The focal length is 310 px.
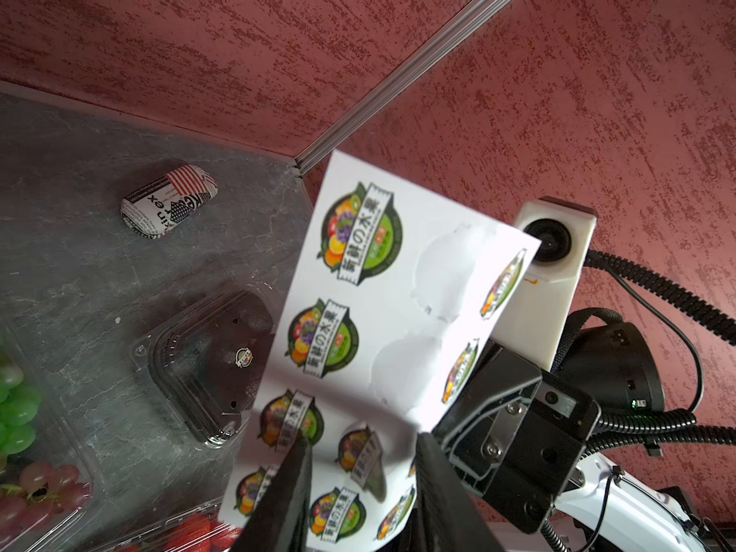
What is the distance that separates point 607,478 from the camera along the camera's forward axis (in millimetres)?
314

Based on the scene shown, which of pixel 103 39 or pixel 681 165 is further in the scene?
pixel 681 165

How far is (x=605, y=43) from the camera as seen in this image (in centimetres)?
54.9

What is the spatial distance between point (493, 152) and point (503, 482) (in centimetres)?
63.6

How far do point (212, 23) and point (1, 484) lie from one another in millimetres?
511

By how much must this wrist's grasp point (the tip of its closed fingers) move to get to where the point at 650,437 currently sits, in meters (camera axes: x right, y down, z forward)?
(0.178, 0.045, 0.101)

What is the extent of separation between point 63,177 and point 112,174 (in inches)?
2.18

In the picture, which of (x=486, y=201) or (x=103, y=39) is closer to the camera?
(x=103, y=39)

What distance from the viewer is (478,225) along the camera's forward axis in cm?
7.5

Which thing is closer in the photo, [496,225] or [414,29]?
[496,225]

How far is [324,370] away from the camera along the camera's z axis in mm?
88

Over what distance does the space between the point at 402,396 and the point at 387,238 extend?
0.041 metres

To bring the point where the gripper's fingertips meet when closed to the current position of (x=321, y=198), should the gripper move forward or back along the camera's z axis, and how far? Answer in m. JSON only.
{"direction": "back", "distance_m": 0.019}

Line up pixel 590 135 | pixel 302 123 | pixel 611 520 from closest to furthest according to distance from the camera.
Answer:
pixel 611 520 → pixel 590 135 → pixel 302 123

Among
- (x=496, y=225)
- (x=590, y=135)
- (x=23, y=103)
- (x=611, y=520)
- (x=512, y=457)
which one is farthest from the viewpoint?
(x=590, y=135)

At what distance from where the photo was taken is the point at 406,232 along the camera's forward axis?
0.075 metres

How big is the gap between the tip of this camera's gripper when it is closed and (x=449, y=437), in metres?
0.028

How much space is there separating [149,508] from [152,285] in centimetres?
24.4

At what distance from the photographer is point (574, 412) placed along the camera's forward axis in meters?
0.156

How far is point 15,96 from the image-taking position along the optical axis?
36.6cm

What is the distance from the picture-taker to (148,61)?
42.8 centimetres

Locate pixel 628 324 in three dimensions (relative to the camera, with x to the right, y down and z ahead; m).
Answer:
(0.183, 0.032, 0.221)

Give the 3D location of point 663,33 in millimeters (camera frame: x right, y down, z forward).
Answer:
(487, -374, 514)

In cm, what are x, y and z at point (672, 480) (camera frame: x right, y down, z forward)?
(57.3, 36.0, 59.1)

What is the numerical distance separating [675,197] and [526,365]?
61.6 cm

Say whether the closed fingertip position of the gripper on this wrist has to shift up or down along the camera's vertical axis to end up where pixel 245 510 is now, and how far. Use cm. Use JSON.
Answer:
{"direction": "down", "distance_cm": 2.2}

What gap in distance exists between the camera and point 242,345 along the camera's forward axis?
1.382ft
